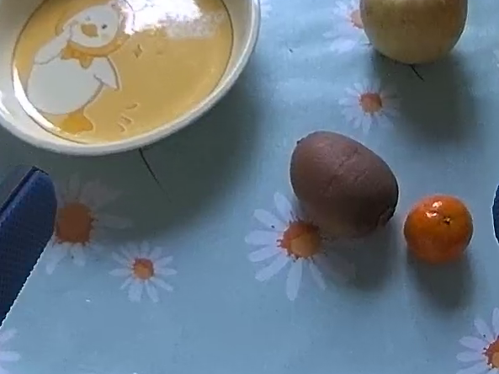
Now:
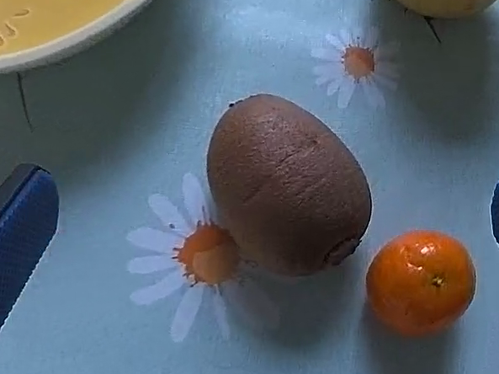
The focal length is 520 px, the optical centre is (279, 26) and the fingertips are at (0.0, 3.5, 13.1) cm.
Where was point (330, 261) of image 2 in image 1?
[379, 223]
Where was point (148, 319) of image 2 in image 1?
[270, 289]
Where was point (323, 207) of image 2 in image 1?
[370, 187]
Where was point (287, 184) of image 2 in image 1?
[347, 178]
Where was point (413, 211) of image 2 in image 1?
[425, 188]
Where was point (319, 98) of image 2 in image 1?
[350, 129]
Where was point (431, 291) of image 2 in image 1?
[444, 227]
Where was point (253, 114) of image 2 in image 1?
[315, 143]
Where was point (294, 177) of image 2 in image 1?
[350, 173]
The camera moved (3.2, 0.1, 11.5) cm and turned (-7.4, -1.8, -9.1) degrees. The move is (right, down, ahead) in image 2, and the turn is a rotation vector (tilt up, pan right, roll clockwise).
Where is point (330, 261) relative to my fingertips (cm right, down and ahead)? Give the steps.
In image 1: (379, 223)
Lens distortion: large, but it mostly cancels out here
With the camera's turn undone = (379, 223) rotated by (7.4, 1.8, 9.1) degrees = (365, 164)
Disparity in y = 164 - 261 = -97 px
Pixels from centre = 164 - 26 = 138 px
Depth = (focal length * move down - pixels from centre * move ahead) / disparity = (520 * 0.1 - 138 * 11.5) / (-97) = (52 - 1587) / (-97) = -1535 / (-97) = 15.8 cm
Right of the camera: about 1.7 cm
Down from the camera: about 7.8 cm
Offset = (right, down, depth) - fingertips = (1.7, 7.8, 15.8) - (0.0, 3.5, 13.1) = (1.7, 4.3, 2.7) cm
Between the fingers? no
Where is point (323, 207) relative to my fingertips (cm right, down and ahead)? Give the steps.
In image 1: (370, 187)
Lens distortion: small
With the camera's turn undone = (370, 187) rotated by (7.4, 1.8, 9.1) degrees = (363, 130)
Disparity in y = 130 - 207 = -77 px
Pixels from centre = 130 - 26 = 104 px
Depth = (focal length * move down - pixels from centre * move ahead) / disparity = (520 * 0.1 - 104 * 11.5) / (-77) = (52 - 1196) / (-77) = -1144 / (-77) = 14.9 cm
Right of the camera: about 1.3 cm
Down from the camera: about 5.4 cm
Offset = (right, down, depth) - fingertips = (1.3, 5.4, 14.9) - (0.0, 3.5, 13.1) = (1.3, 1.9, 1.8) cm
Between the fingers? no
